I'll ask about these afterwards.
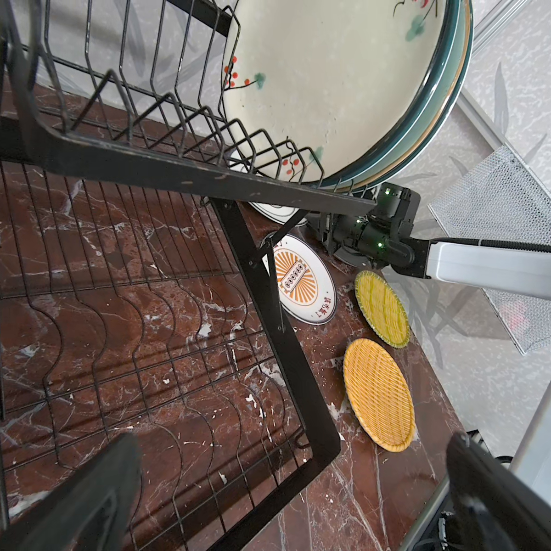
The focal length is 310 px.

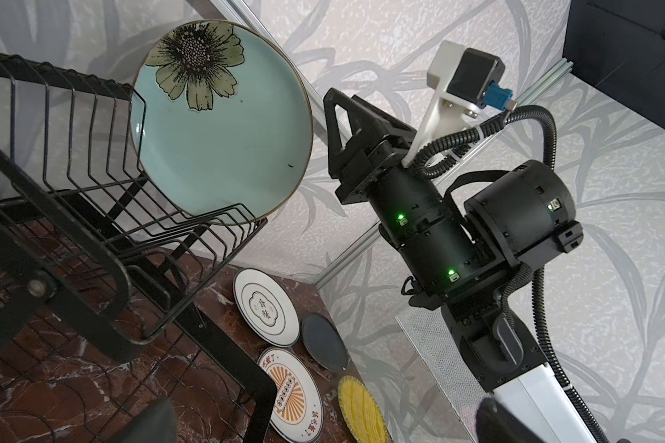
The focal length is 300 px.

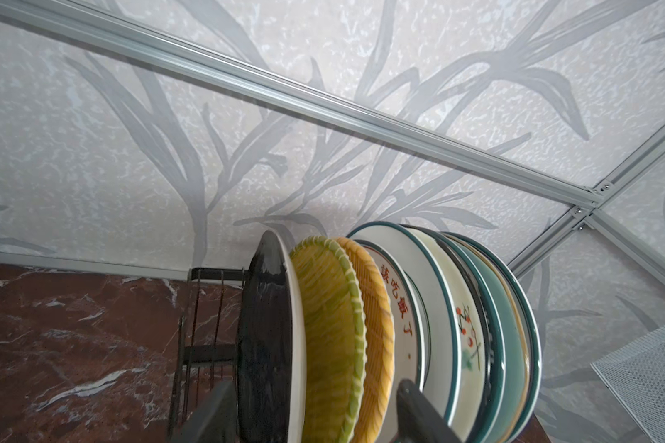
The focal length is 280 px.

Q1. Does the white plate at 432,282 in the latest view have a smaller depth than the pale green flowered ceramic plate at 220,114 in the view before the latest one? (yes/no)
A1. Yes.

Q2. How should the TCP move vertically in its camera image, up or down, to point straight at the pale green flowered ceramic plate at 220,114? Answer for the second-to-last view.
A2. up

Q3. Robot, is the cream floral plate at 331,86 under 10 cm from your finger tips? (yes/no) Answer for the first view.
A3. No.

